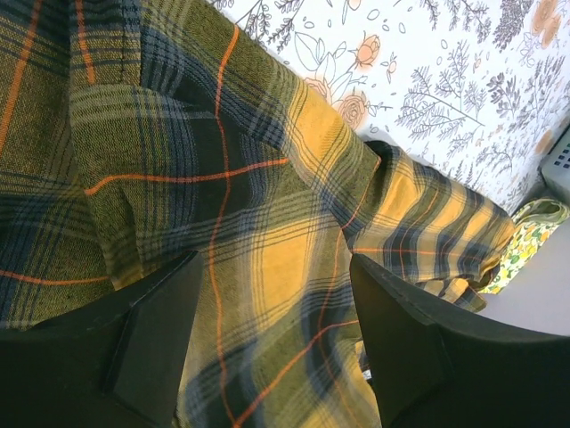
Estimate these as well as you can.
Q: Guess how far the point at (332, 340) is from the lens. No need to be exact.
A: 27 centimeters
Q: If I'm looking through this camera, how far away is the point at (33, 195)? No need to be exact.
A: 13 centimeters
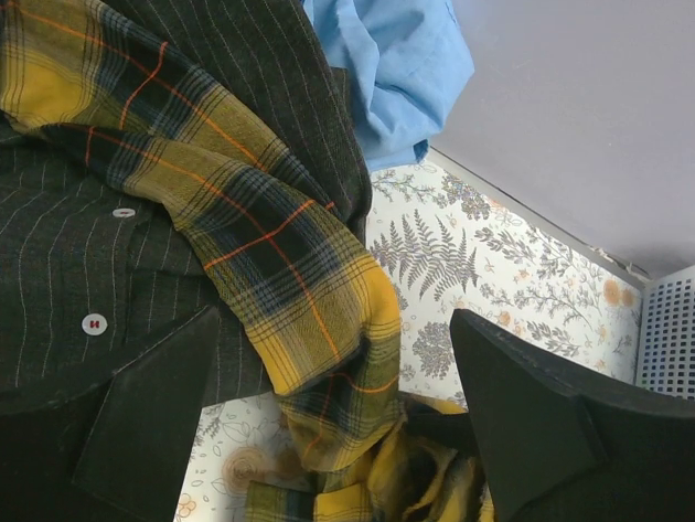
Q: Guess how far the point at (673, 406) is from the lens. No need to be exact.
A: 7 centimeters
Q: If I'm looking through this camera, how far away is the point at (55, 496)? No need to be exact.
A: 7 centimeters
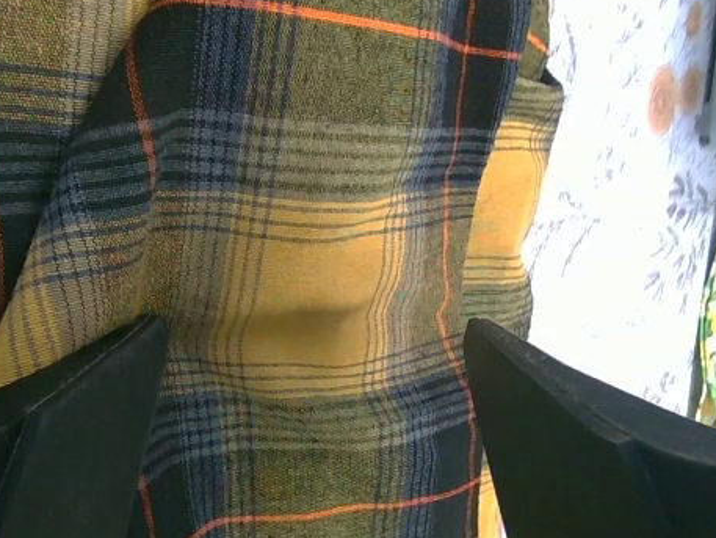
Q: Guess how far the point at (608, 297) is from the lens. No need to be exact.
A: 34 centimeters
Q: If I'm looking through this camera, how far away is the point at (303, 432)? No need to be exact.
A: 17 centimeters
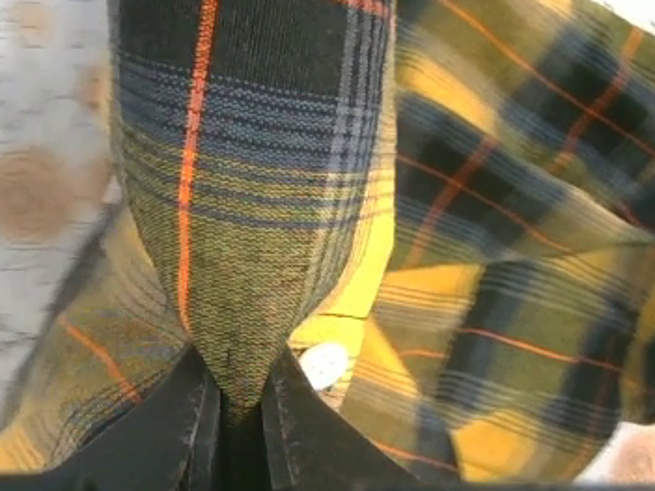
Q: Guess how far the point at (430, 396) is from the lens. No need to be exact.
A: 36 centimeters
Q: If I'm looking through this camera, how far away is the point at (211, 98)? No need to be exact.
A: 11 centimeters
